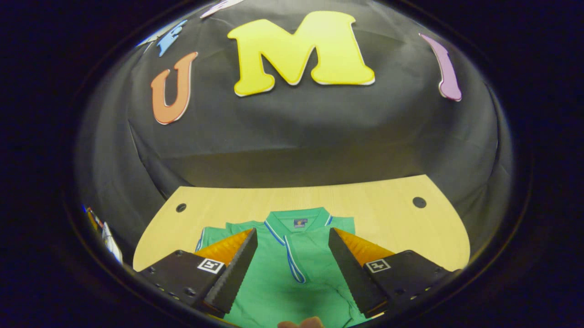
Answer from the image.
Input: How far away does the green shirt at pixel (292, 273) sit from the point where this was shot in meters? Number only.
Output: 0.226
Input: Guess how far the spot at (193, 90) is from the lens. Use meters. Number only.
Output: 0.300
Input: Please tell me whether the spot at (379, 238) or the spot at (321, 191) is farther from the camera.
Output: spot at (321, 191)
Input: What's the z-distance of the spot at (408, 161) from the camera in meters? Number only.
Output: 0.383
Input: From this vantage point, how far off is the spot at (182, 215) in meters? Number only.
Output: 0.395
